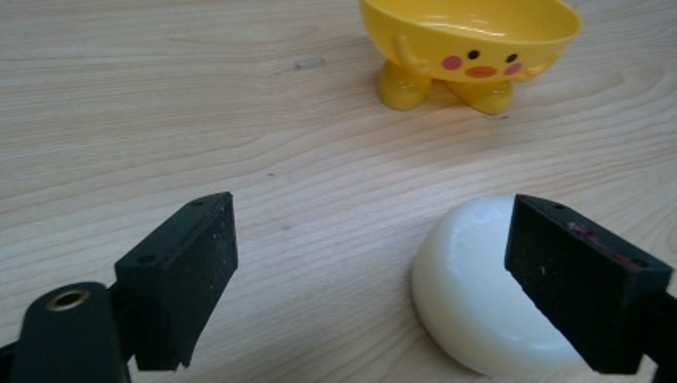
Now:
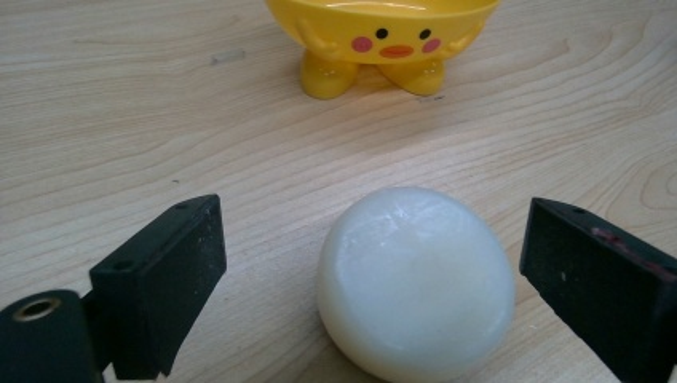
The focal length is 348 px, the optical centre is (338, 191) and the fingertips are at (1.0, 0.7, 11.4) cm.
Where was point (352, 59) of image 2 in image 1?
[436, 76]
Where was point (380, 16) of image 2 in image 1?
[475, 39]
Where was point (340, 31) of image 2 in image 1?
[434, 49]
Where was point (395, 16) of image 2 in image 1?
[489, 40]
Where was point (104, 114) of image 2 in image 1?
[202, 107]
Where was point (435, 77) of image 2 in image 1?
[503, 98]
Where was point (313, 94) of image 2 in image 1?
[391, 105]
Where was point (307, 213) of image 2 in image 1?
[392, 214]
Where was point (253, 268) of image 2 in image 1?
[346, 261]
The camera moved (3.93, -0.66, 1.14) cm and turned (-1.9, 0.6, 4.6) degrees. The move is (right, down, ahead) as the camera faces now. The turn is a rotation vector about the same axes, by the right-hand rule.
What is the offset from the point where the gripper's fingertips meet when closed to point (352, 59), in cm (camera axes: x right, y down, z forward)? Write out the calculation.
In image 1: (436, 76)
Lens distortion: small
Without the rotation = (436, 76) rotated by (1.9, -0.6, -4.6) degrees = (423, 56)
Shift in x = 423 - 352 = 71 px
Pixels from centre = 423 - 338 = 85 px
Depth = (focal length × move right - pixels from centre × move ahead) / shift = (348 × 3.93 - 85 × 1.14) / 71 = (1367.64 - 96.9) / 71 = 1270.74 / 71 = 17.9 cm
Right of the camera = (x - centre x) × depth / focal length = (352 - 338) × 17.9 / 348 = 0.7 cm
Down from the camera = (y - centre y) × depth / focal length = (59 - 191) × 17.9 / 348 = -6.8 cm
Offset = (right, down, depth) - fingertips = (0.7, -6.8, 17.9) - (1.0, 0.7, 11.4) = (-0.3, -7.5, 6.5) cm
Between the fingers? no
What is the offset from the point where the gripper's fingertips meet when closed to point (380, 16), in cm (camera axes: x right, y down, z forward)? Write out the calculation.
In image 1: (475, 39)
Lens distortion: small
Without the rotation = (475, 39) rotated by (1.9, -0.6, -4.6) degrees = (460, 15)
Shift in x = 460 - 380 = 80 px
Pixels from centre = 460 - 338 = 122 px
Depth = (focal length × move right - pixels from centre × move ahead) / shift = (348 × 3.93 - 122 × 1.14) / 80 = (1367.64 - 139.08) / 80 = 1228.56 / 80 = 15.4 cm
Right of the camera = (x - centre x) × depth / focal length = (380 - 338) × 15.4 / 348 = 1.9 cm
Down from the camera = (y - centre y) × depth / focal length = (16 - 191) × 15.4 / 348 = -7.7 cm
Offset = (right, down, depth) - fingertips = (1.9, -7.7, 15.4) - (1.0, 0.7, 11.4) = (0.9, -8.4, 4.0) cm
Between the fingers? no
